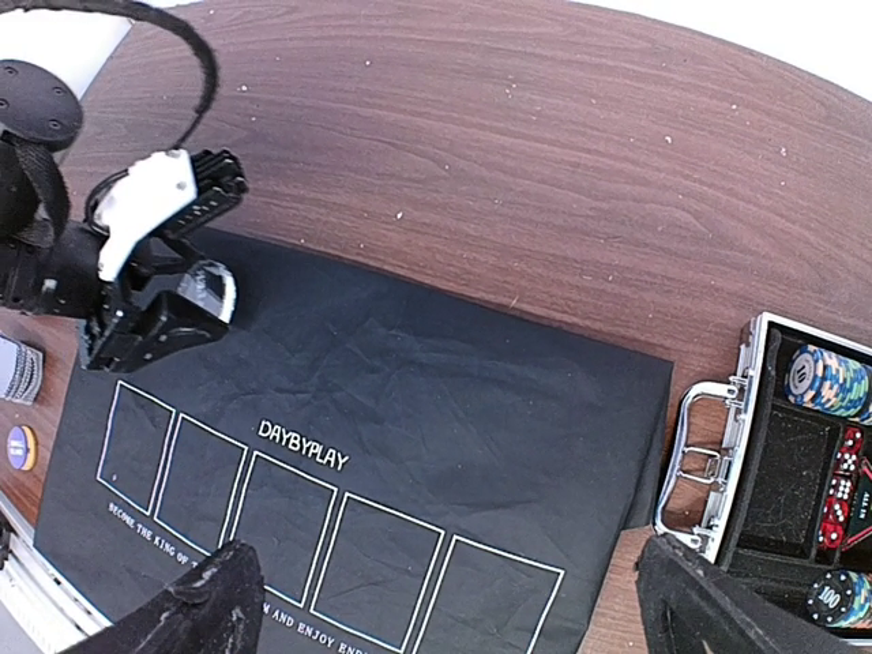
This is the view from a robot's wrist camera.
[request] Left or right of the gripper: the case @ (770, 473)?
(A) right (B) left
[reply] A
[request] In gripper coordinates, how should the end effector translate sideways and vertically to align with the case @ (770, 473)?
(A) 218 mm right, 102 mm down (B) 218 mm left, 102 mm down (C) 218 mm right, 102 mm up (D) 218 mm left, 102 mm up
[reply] A
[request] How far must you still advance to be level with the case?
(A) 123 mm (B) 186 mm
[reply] A
